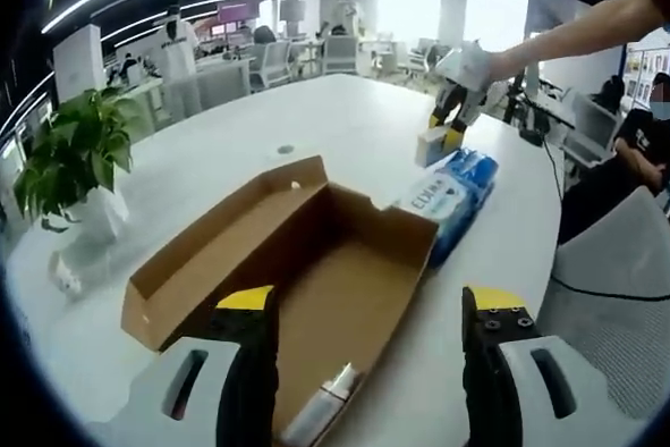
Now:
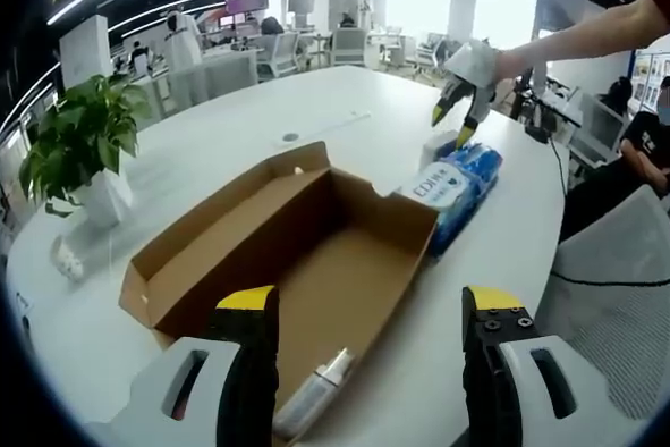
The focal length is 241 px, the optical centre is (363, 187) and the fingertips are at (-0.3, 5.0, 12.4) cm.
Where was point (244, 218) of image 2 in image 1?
[242, 235]
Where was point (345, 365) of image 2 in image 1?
[351, 380]
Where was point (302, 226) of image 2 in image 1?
[301, 242]
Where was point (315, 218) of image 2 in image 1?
[315, 233]
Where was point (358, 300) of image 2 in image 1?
[362, 315]
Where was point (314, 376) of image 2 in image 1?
[321, 392]
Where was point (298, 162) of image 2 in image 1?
[295, 177]
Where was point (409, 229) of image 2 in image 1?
[410, 243]
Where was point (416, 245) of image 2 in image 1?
[417, 260]
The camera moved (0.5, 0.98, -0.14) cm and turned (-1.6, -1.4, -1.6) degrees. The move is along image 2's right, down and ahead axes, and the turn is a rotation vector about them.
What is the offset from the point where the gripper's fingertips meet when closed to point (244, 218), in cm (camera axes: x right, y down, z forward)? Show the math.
In image 1: (242, 235)
Lens distortion: too large to triangulate
Depth by eye ~ 31.3 cm
Right of the camera ~ -17.1 cm
Down from the camera ~ 4.5 cm
Offset = (right, down, depth) - fingertips = (-17.1, 4.5, 31.3) - (-0.3, 5.0, 12.4) = (-16.8, -0.5, 18.9) cm
If I closed now, would that point be between the fingertips? no
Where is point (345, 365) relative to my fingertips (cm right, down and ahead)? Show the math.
In image 1: (351, 380)
Lens distortion: too large to triangulate
Depth by eye ~ 18.3 cm
Right of the camera ~ -1.8 cm
Down from the camera ~ 17.1 cm
Offset = (right, down, depth) - fingertips = (-1.8, 17.1, 18.3) - (-0.3, 5.0, 12.4) = (-1.5, 12.1, 5.9) cm
If I closed now, would that point be between the fingertips? no
